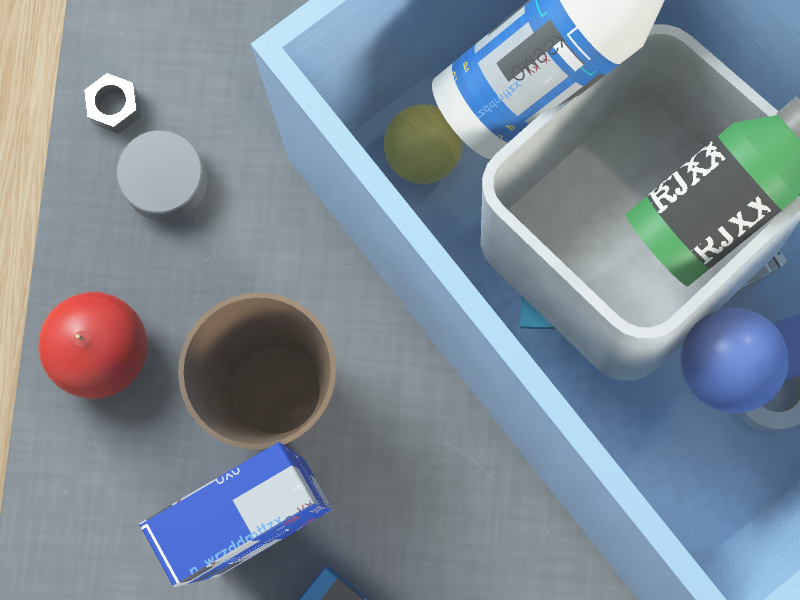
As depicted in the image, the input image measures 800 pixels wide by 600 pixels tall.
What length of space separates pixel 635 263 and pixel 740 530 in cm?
19.6

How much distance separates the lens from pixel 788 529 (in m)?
0.750

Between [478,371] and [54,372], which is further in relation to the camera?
[54,372]

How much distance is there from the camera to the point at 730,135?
2.292 ft

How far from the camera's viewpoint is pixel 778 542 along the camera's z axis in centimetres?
73.8

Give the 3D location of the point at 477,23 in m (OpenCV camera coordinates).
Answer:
(0.050, -0.180, 0.887)

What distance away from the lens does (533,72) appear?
71.2cm

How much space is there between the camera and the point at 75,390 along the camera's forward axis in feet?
2.747

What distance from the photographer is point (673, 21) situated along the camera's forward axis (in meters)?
0.882

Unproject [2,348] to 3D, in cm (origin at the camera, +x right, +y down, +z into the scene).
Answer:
(-47.2, 5.8, 161.9)

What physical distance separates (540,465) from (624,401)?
0.276 ft

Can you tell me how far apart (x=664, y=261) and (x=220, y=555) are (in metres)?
0.273

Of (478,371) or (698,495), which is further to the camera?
(698,495)

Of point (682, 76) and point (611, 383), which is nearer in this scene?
point (682, 76)

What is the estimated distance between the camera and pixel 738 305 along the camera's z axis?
34.81 inches

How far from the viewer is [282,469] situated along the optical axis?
0.700 metres

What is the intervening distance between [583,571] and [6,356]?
37.86 inches

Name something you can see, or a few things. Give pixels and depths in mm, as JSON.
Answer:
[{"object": "ball", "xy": [422, 144], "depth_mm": 853}, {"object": "cup", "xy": [257, 370], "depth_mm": 879}]
